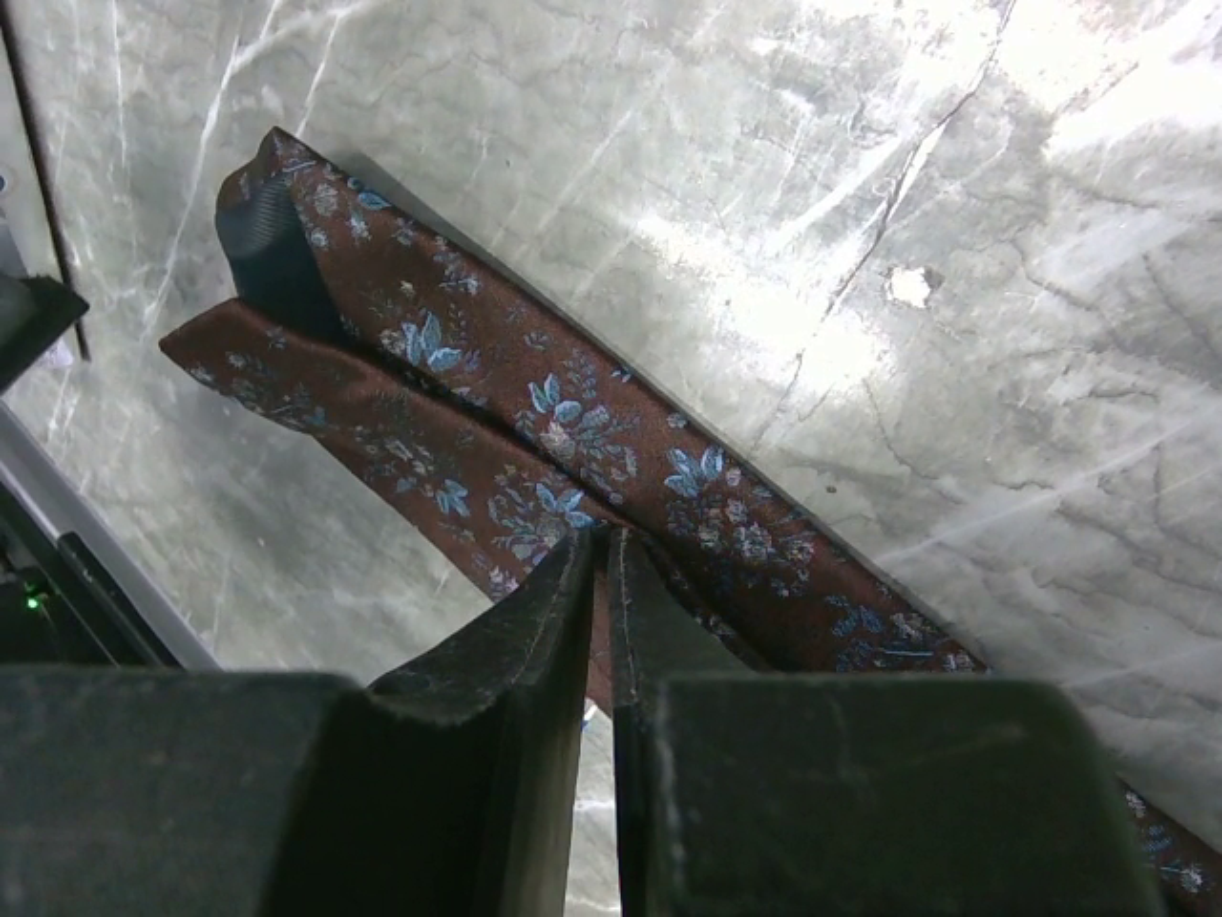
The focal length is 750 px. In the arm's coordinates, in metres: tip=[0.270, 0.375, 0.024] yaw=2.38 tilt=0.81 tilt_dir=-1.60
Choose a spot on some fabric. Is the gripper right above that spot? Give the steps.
Fabric: pixel (371, 335)
Spot straight below the gripper: (598, 547)
Offset right in the picture ≈ -0.061 m
Offset up in the picture ≈ 0.038 m
Picture right, in the arm's axes = (cos(yaw), sin(yaw)) = (cos(2.38), sin(2.38)) = (-0.724, 0.690)
Picture up, in the arm's axes = (-sin(yaw), cos(yaw)) = (-0.690, -0.724)
Move = offset right · picture right + offset up · picture up = -0.061 · (-0.724, 0.690) + 0.038 · (-0.690, -0.724) = (0.018, -0.070) m
Goal = tip + move = (0.270, 0.375) + (0.018, -0.070) = (0.288, 0.305) m
Distance to move = √(0.018² + (-0.070)²) = 0.072 m
Lined up (within 0.02 m)? 0.072 ≥ 0.02, so no
